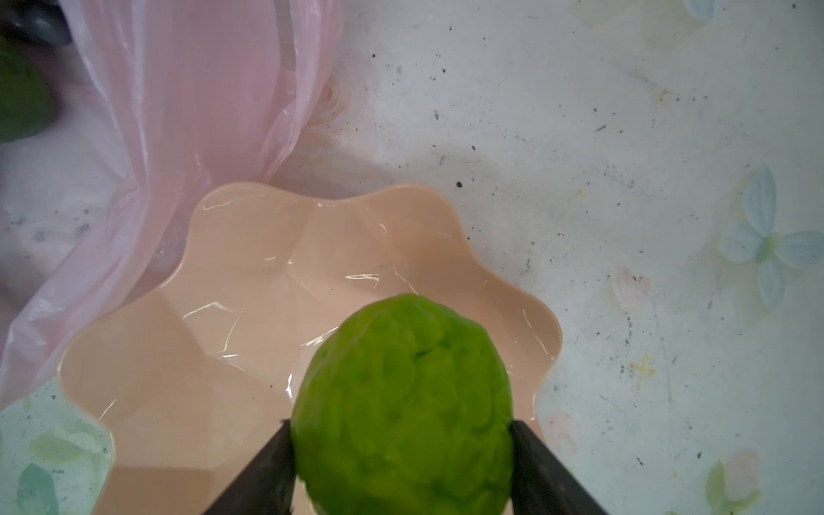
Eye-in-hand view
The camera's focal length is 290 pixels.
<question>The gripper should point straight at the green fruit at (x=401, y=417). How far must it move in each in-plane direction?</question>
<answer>0.0 inches right, then 1.0 inches up</answer>
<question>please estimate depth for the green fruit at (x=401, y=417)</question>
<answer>2.8 inches</answer>
